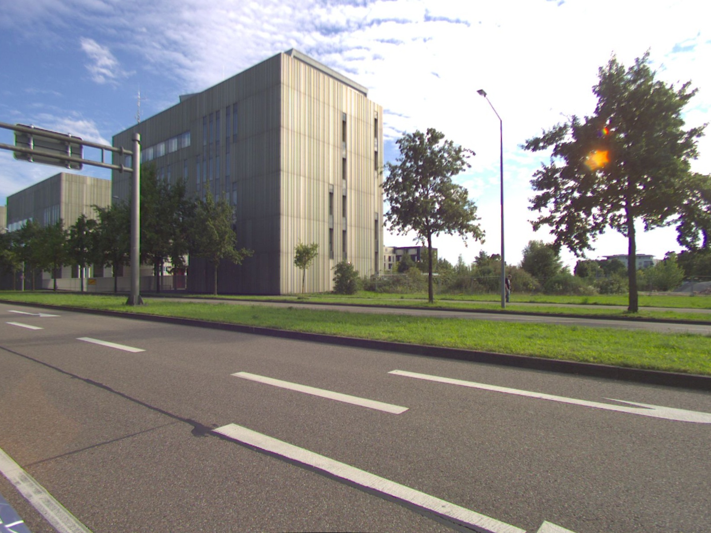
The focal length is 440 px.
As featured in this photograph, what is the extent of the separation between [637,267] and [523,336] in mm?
13790

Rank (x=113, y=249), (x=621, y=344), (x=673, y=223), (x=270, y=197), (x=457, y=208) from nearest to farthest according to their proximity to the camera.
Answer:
(x=621, y=344)
(x=673, y=223)
(x=457, y=208)
(x=270, y=197)
(x=113, y=249)

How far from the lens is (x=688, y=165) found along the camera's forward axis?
52.9ft

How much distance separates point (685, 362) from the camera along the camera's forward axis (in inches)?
243

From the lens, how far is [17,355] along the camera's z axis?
26.3ft

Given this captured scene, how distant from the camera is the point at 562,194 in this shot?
2280cm

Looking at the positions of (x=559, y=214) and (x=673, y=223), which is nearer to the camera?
(x=673, y=223)

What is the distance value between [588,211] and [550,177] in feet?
7.90

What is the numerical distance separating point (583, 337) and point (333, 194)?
42.7 metres

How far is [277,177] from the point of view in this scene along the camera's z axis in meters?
43.2

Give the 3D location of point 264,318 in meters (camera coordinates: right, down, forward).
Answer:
(-2.61, 1.43, 12.56)

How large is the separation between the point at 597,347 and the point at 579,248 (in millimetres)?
16591

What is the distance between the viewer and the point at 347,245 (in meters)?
51.2

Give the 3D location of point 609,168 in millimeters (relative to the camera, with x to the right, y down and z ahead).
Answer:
(9868, -3727, 17867)

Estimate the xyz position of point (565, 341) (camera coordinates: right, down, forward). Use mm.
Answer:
(3688, 1287, 8066)

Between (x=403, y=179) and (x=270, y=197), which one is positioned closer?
(x=403, y=179)

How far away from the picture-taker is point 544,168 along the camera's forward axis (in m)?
22.5

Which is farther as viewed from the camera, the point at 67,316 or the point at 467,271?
the point at 467,271

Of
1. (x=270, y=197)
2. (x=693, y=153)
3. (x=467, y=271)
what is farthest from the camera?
(x=467, y=271)

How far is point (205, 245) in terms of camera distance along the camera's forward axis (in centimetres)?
3798

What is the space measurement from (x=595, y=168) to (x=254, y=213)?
3367 cm

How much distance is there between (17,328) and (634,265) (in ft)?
74.7

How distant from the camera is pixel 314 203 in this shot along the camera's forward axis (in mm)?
46979
